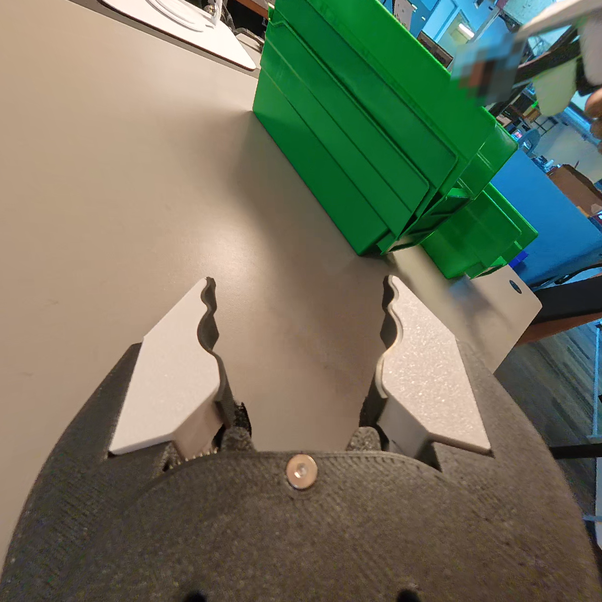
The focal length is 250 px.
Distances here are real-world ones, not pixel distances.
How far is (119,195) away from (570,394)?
3.78 m

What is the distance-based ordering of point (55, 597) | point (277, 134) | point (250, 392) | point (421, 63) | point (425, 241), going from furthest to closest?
point (425, 241)
point (277, 134)
point (421, 63)
point (250, 392)
point (55, 597)

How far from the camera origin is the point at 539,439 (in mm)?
59

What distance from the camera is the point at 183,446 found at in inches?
2.45

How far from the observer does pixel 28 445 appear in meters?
0.10

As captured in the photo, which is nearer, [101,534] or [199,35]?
[101,534]

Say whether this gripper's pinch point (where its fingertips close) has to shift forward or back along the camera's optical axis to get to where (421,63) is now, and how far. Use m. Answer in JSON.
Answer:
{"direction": "forward", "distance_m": 0.042}

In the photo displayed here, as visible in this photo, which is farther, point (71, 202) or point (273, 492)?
point (71, 202)

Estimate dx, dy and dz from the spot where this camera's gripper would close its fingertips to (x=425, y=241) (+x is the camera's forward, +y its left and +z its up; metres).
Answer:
(0.235, -0.190, 0.075)

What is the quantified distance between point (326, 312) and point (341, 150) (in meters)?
0.18

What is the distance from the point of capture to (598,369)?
335.3 cm

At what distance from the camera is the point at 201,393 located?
70mm

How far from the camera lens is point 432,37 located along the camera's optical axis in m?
4.60

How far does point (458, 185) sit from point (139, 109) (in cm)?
32.7

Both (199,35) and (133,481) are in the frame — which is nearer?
(133,481)

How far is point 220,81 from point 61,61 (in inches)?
7.42

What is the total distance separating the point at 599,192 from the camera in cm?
78.6

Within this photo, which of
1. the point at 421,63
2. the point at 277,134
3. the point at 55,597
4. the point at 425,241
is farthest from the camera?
the point at 425,241

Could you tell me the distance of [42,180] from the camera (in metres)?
0.16

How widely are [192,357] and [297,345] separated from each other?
0.11 metres

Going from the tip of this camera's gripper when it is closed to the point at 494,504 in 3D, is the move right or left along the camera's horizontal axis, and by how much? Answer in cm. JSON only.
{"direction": "right", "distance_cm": 3.7}

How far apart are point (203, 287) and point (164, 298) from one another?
5.9 centimetres

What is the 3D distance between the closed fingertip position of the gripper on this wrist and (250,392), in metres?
0.08

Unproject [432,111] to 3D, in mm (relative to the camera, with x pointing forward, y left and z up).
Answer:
(199, -104, 150)

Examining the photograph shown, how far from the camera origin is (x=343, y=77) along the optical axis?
242 mm

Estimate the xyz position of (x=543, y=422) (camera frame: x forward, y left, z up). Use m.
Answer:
(1.968, -1.892, -0.949)

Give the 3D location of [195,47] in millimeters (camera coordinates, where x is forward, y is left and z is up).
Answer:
(373, 156, 374)
